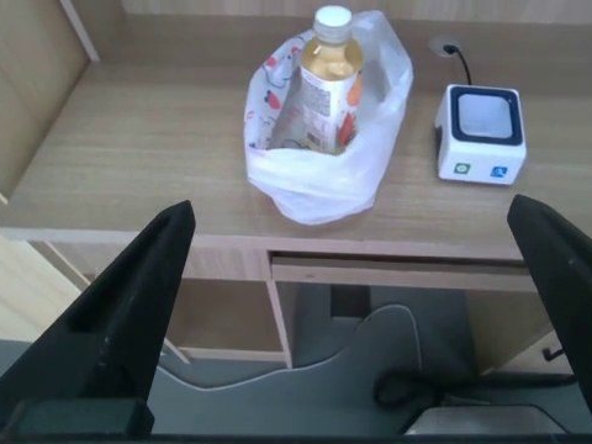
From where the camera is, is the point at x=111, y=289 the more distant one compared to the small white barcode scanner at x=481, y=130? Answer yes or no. No
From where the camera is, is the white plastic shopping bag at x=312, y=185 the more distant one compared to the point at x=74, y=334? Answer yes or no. Yes
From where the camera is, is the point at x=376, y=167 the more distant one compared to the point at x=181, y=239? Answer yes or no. Yes
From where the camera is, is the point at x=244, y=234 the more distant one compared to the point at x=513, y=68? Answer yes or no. No
